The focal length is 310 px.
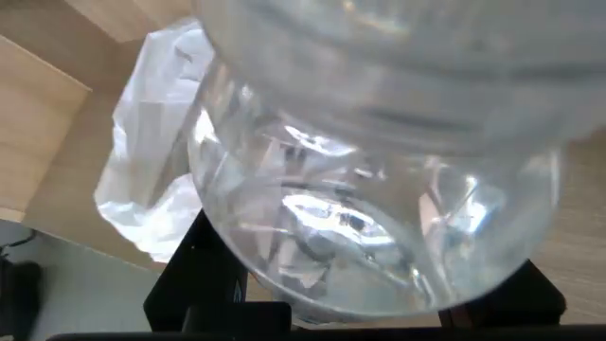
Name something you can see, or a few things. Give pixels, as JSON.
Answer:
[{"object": "bottle", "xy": [380, 189]}]

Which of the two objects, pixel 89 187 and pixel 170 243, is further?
pixel 89 187

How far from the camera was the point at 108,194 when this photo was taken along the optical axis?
0.412 meters

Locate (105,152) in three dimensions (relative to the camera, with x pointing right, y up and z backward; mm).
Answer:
(-381, 30, -590)

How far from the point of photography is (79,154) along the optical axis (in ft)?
2.055

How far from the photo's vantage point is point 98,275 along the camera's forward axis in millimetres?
1498

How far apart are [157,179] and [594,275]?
51.3 cm

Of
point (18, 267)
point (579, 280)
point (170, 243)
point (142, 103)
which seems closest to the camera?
point (579, 280)

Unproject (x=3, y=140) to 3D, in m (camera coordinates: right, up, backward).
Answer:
(-0.602, 0.054, -0.611)

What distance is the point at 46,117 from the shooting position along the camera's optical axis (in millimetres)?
668

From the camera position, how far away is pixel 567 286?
0.241 meters

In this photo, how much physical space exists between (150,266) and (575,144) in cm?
50.2

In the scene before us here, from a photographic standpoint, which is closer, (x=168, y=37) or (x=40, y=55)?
(x=168, y=37)

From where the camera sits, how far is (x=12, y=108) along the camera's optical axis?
61.8 centimetres

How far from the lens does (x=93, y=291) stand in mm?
1467

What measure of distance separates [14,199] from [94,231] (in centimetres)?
29.0

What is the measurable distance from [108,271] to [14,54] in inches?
47.11

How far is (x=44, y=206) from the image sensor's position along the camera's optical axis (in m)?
0.599
